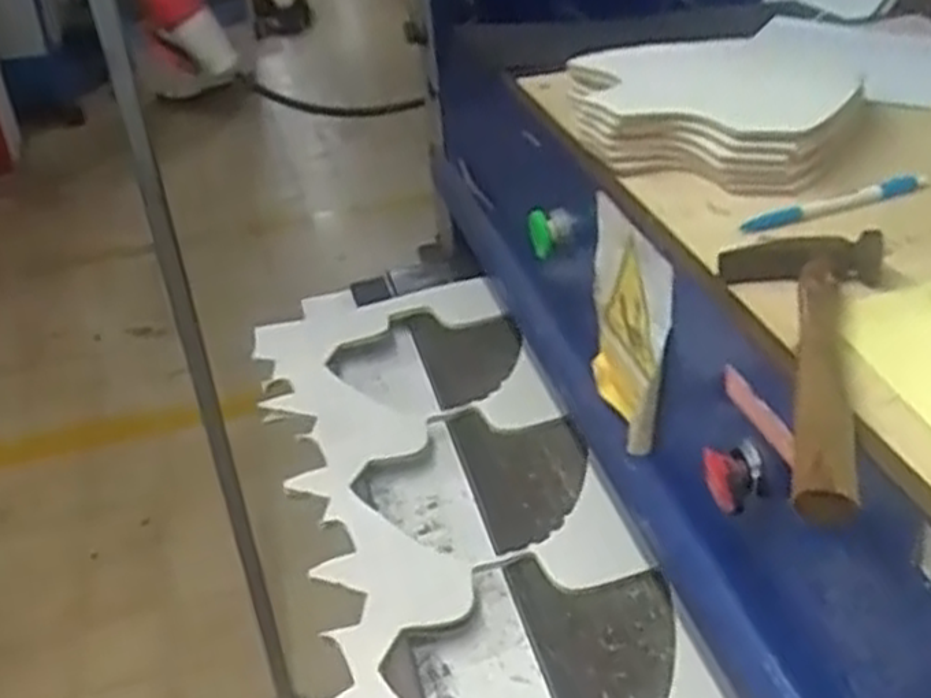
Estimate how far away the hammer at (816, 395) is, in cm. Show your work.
Edges: (832, 236), (810, 521)
Physical span across the line of sight ≈ 14.0 cm
Span in the image = √((832 − 810)² + (521 − 236)²) = 286 px
Focal length ≈ 1000 px
Depth = focal length × physical span ÷ span in the image = 1000 × 14.0 ÷ 286 = 49.0 cm
